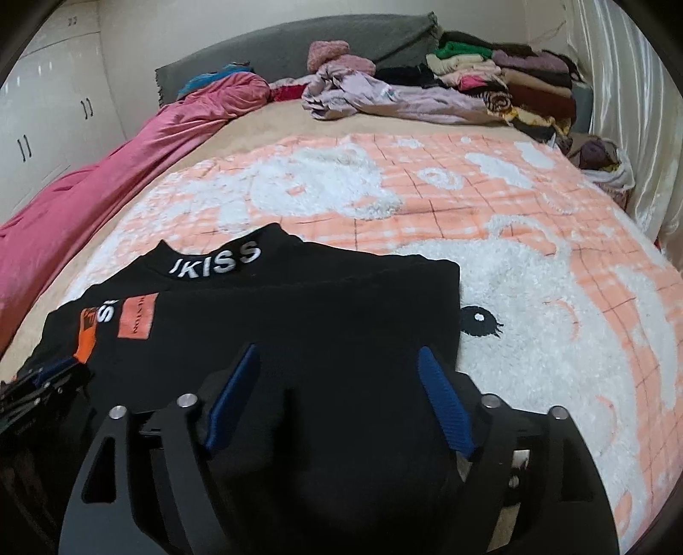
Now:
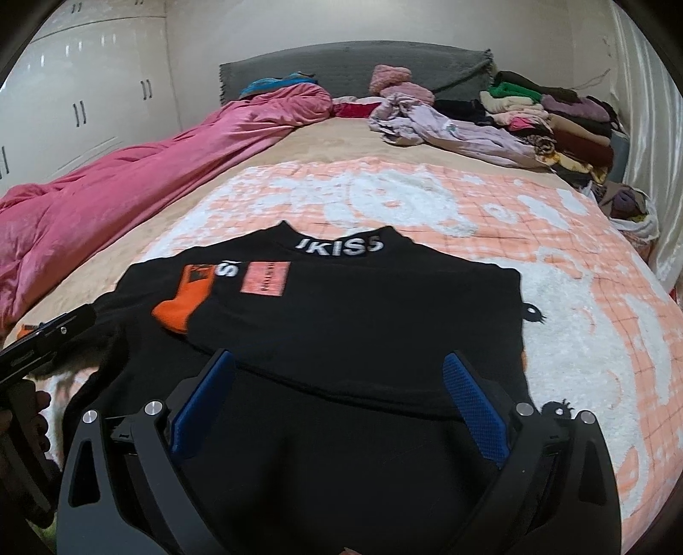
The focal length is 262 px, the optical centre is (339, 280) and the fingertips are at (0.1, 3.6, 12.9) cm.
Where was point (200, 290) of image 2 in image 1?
[89, 341]
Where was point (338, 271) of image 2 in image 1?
[205, 298]
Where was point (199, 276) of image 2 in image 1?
[89, 322]
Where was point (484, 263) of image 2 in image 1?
[401, 256]
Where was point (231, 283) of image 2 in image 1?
[109, 329]
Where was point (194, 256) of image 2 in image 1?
[90, 297]
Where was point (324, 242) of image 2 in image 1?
[196, 260]
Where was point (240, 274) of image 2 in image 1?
[116, 316]
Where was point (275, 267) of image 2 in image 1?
[144, 302]
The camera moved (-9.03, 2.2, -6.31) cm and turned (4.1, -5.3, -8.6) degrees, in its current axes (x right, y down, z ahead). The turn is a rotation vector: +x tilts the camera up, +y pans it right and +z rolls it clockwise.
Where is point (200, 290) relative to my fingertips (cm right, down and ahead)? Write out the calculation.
In image 1: (89, 341)
Lens distortion: too large to triangulate
Depth by eye ≈ 23.9 cm
Right of the camera ≈ -14.0 cm
Down from the camera ≈ 1.0 cm
From the fingertips = (right, down, depth) − fingertips = (-14.0, 1.0, 23.9) − (0.1, 3.6, 12.9) = (-14.1, -2.6, 11.0) cm
Is that point where the fingertips would close? no
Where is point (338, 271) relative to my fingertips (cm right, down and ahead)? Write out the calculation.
In image 1: (205, 298)
Lens distortion: too large to triangulate
Depth by eye ≈ 25.6 cm
Right of the camera = (x − centre x) × depth / focal length = (338 − 339) × 25.6 / 262 = -0.1 cm
Down from the camera = (y − centre y) × depth / focal length = (271 − 280) × 25.6 / 262 = -0.9 cm
From the fingertips = (right, down, depth) − fingertips = (-0.1, -0.9, 25.6) − (0.1, 3.6, 12.9) = (-0.2, -4.5, 12.7) cm
Is that point where the fingertips would close? no
